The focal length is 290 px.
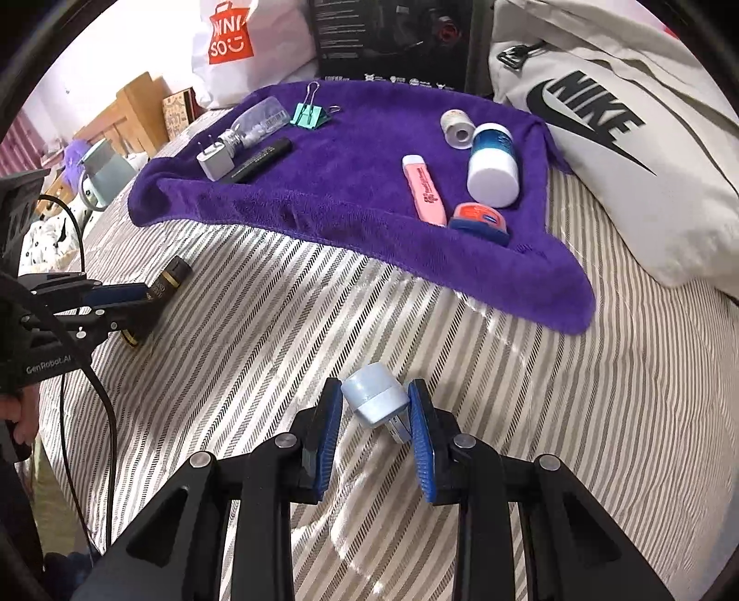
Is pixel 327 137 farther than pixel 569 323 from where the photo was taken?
Yes

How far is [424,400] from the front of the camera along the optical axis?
10.1 centimetres

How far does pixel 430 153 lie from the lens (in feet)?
0.69

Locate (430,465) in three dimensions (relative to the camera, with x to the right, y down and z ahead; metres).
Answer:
(0.015, 0.042, 0.071)

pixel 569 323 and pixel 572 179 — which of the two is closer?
pixel 569 323

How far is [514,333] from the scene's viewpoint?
0.14m

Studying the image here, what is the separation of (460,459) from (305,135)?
29.2 centimetres

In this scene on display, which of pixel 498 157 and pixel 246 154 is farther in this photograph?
pixel 246 154

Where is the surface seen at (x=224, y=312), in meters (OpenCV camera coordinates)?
(-0.096, -0.001, 0.162)

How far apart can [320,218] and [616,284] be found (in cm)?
21.1

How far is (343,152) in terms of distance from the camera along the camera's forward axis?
21.8 centimetres

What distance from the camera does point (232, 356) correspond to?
149mm

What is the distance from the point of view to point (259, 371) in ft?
0.47

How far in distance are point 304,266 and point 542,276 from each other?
0.447 ft

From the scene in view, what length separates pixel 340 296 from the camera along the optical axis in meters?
0.16

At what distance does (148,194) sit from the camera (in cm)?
18.7

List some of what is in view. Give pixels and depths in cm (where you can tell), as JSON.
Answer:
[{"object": "orange-and-blue tin", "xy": [480, 222], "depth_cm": 14.3}, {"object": "pale blue plug", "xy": [375, 398], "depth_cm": 10.5}, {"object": "towel", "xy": [350, 203]}, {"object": "pink highlighter", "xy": [424, 189], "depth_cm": 17.4}, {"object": "blue-and-white bottle", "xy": [492, 167], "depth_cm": 15.2}, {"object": "small roll", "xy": [455, 128], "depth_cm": 19.7}]

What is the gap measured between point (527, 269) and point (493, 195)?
0.08m
